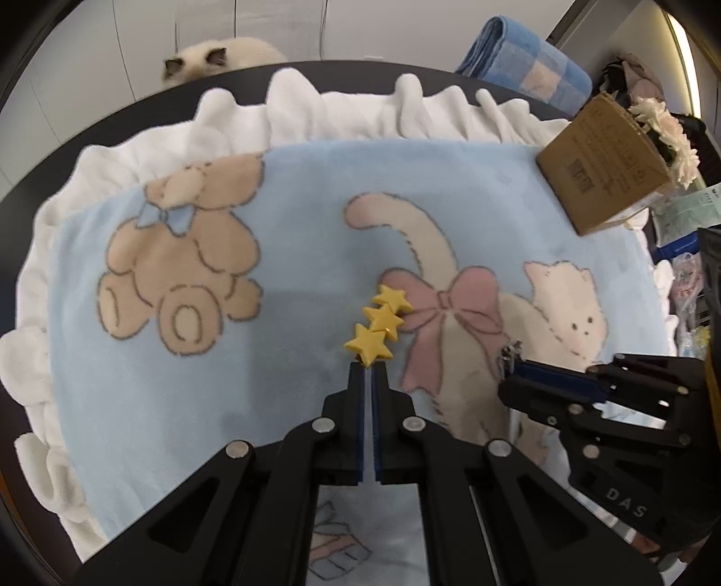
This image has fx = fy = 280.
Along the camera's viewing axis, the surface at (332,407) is 89 mm out.
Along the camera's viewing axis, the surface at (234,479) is 52 mm out.
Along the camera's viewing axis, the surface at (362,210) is 155 mm out.
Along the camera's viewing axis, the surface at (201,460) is 94 mm out.
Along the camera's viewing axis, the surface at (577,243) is 206 mm out.
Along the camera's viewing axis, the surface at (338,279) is 139 mm out.
